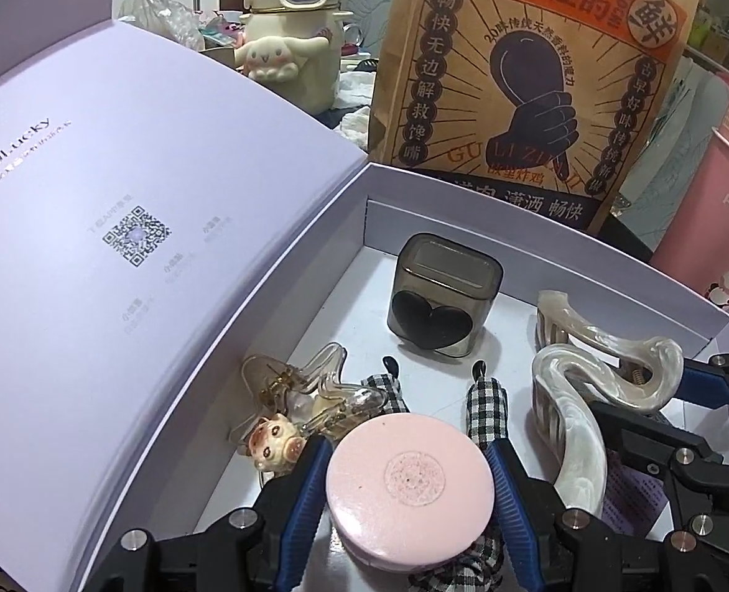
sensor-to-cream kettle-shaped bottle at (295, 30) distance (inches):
10.4
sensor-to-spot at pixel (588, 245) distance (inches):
6.4
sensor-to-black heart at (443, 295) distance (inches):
5.9
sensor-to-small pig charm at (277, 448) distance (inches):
4.5
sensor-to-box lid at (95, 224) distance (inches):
4.2
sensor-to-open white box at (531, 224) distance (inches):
6.7
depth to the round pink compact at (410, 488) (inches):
3.7
